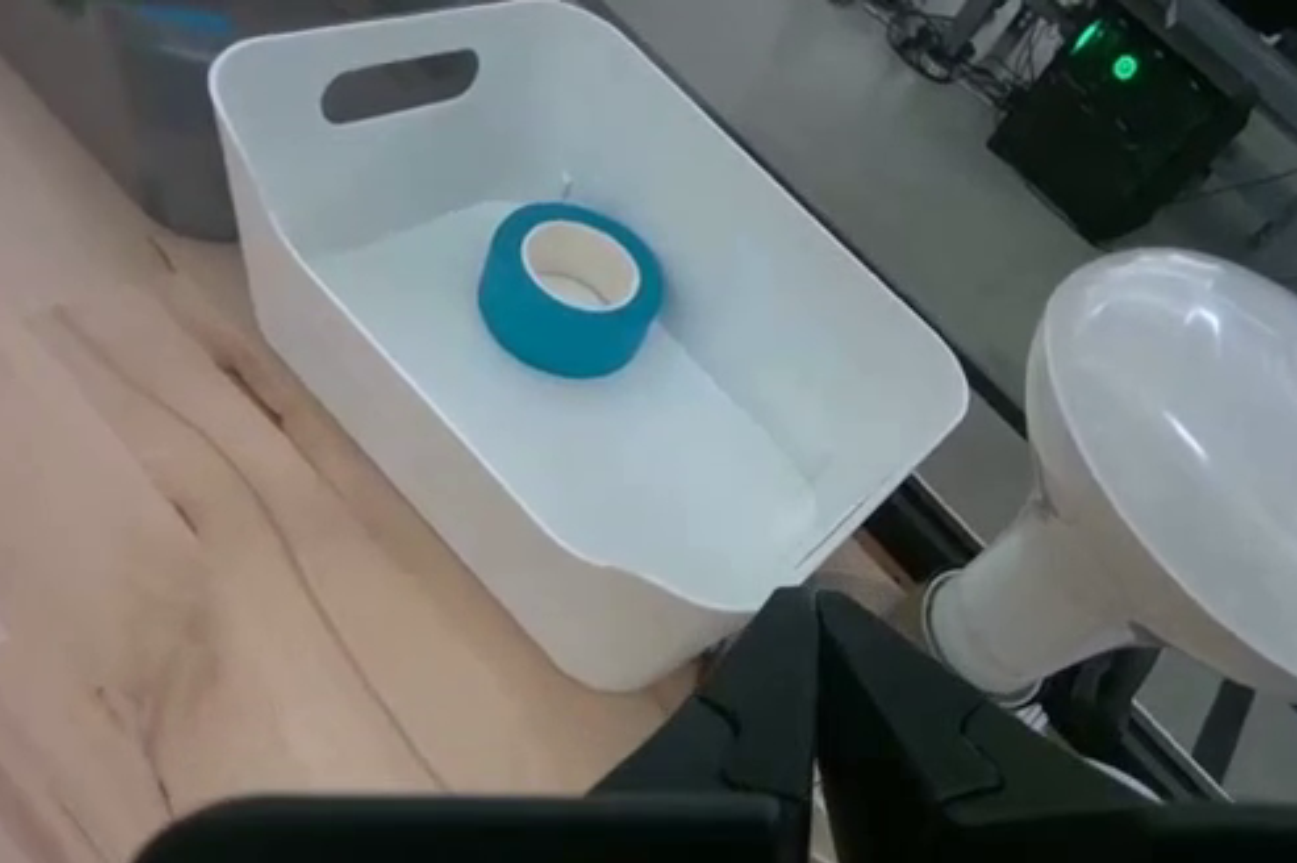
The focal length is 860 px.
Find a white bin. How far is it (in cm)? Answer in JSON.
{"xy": [640, 495], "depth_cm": 29.2}
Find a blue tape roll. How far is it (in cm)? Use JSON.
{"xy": [577, 332], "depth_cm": 28.9}
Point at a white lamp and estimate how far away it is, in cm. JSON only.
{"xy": [1248, 530], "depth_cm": 12.8}
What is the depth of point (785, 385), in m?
0.311
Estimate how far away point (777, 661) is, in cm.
8.2
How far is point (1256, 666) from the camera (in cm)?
12.7
